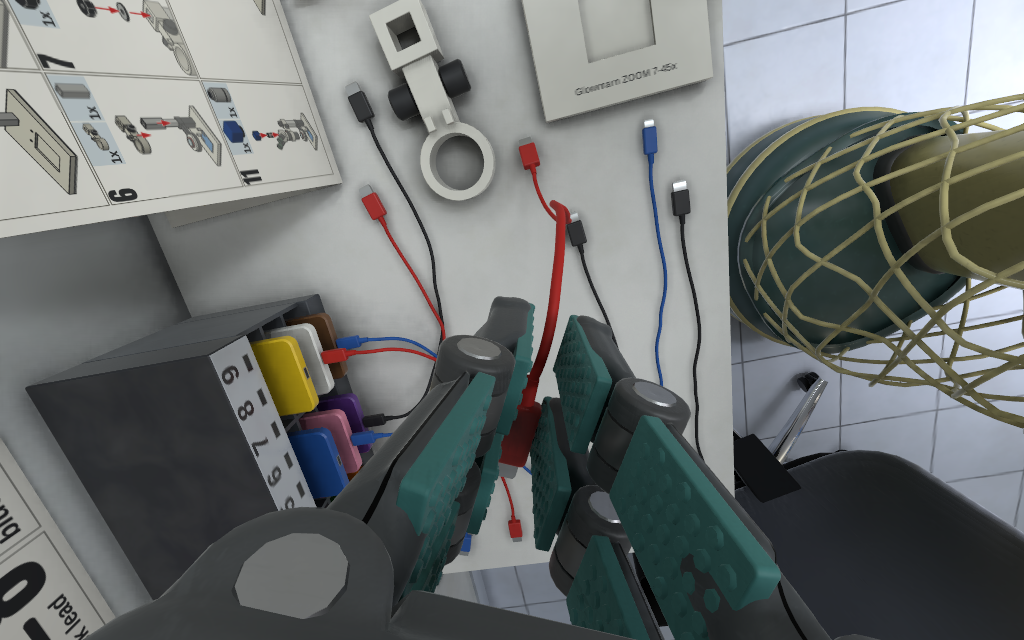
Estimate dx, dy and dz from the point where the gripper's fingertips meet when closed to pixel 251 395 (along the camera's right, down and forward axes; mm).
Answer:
(-212, 35, 211)

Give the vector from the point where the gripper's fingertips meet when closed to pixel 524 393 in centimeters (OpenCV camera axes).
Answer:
(-0.2, -0.1, 1.2)

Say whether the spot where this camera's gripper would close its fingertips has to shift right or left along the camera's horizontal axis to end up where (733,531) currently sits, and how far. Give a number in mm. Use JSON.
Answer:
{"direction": "right", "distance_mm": 23}

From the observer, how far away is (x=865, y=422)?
1.33 metres

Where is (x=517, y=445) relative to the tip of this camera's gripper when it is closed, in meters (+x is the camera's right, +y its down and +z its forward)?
(-0.004, 0.018, 0.017)

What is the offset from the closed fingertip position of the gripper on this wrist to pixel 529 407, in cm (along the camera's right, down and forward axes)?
(0.0, 0.4, 1.4)

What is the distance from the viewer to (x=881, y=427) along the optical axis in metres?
1.33

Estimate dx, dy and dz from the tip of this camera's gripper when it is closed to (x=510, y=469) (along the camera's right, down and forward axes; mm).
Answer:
(-6, 28, 23)

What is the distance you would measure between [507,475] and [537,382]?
0.124ft

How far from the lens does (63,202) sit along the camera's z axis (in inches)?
10.32

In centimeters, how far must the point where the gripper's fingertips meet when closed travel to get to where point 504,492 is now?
45.9

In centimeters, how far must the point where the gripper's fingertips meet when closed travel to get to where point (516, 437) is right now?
2.2

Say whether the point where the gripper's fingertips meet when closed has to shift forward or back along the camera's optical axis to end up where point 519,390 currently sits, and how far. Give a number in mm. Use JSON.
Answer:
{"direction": "back", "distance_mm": 33}

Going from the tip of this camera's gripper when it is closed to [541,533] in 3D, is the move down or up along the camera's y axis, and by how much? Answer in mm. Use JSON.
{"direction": "down", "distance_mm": 28}

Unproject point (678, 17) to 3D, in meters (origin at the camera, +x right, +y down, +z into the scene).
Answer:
(0.141, -0.257, 0.362)

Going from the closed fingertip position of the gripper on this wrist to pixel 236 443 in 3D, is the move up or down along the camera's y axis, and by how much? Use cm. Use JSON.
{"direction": "down", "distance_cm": 7.0}

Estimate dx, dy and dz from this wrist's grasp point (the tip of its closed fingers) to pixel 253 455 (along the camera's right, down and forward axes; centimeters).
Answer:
(-20.6, 8.0, 20.3)

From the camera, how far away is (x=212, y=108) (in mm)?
330
